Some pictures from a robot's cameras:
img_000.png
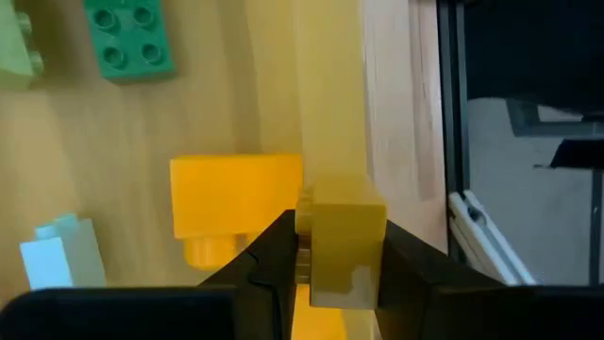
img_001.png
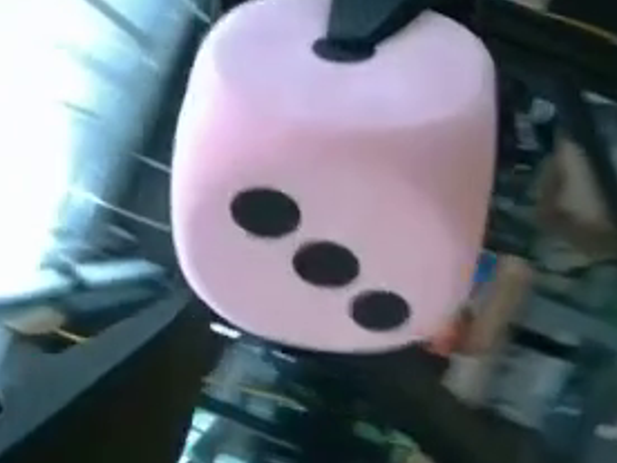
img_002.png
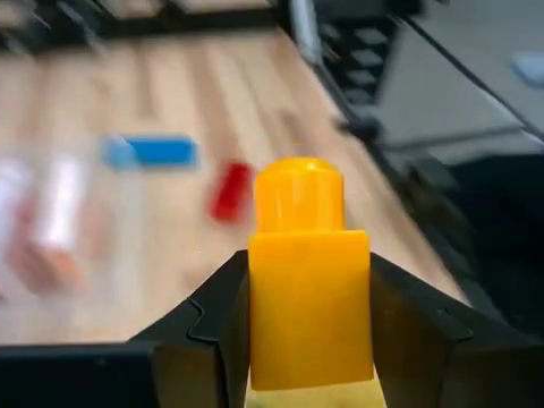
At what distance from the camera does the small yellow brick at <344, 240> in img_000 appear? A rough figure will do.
Maybe 81 mm.

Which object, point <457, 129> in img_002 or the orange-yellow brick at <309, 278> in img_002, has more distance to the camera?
Point <457, 129> in img_002.

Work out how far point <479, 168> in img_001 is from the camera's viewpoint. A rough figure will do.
179 mm from the camera.

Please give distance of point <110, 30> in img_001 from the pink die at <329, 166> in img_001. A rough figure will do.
approx 4127 mm

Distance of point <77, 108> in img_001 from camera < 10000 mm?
Yes.

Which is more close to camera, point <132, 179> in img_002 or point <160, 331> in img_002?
Point <160, 331> in img_002, it seems.

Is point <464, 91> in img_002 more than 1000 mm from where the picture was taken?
Yes.

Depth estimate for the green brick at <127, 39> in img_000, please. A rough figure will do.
Somewhere near 137 mm.

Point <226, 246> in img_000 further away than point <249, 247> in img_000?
Yes.

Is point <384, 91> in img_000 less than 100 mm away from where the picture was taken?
No.

